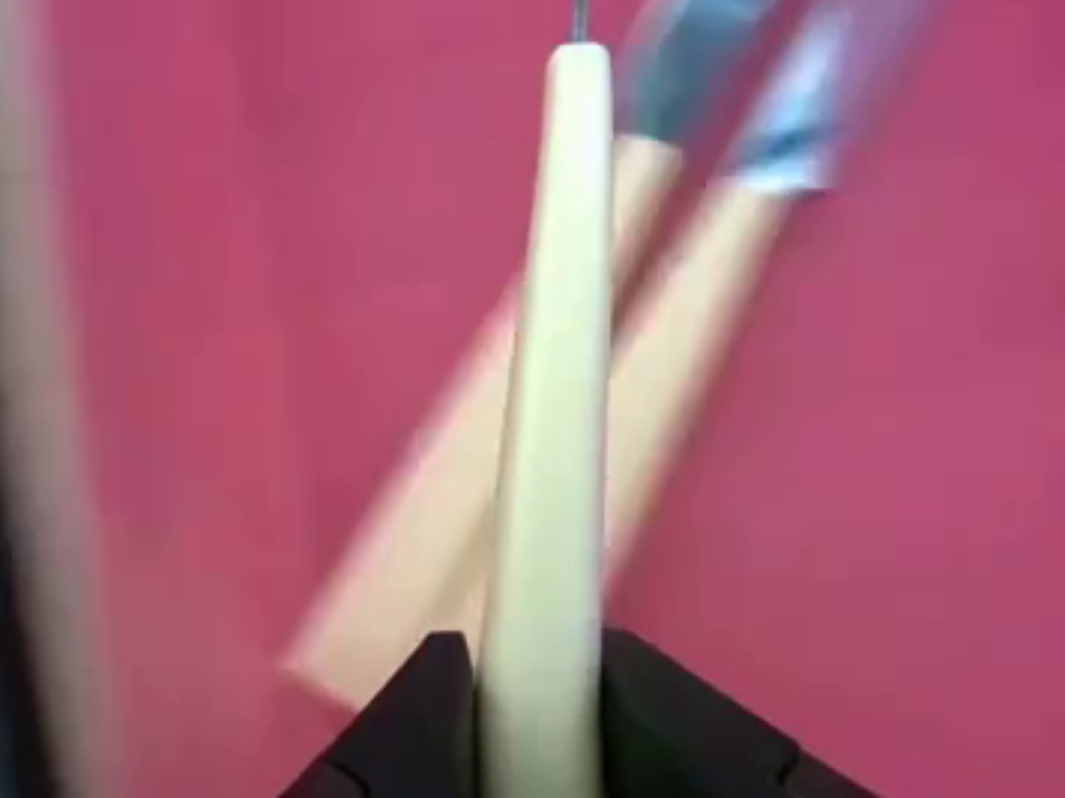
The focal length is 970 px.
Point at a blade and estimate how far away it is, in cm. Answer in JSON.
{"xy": [854, 37], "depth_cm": 17.7}
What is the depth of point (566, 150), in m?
0.112
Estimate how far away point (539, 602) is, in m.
0.093
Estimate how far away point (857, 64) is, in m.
0.176
